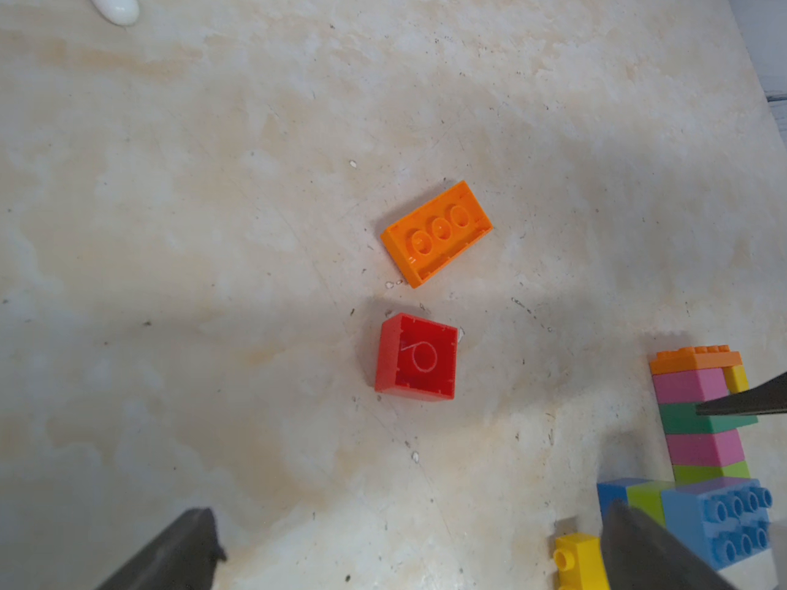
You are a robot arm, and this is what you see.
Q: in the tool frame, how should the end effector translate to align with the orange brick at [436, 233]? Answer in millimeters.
19 mm to the right and 13 mm up.
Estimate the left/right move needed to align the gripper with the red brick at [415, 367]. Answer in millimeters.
6 mm to the right.
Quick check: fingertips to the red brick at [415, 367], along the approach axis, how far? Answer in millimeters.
84 mm.
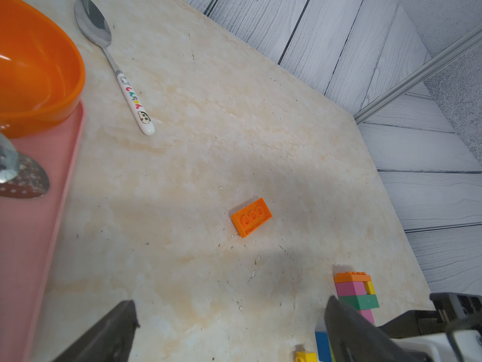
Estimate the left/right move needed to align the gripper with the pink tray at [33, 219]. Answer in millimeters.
151 mm to the left.
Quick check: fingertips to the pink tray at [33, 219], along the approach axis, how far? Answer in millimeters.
70 mm.
